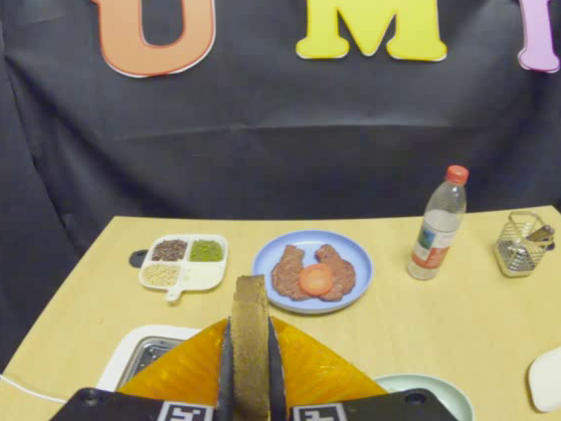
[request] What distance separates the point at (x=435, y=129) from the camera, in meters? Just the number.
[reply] 0.700
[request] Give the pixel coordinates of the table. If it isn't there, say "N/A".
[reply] (x=468, y=323)
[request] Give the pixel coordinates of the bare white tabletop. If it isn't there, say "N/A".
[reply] N/A
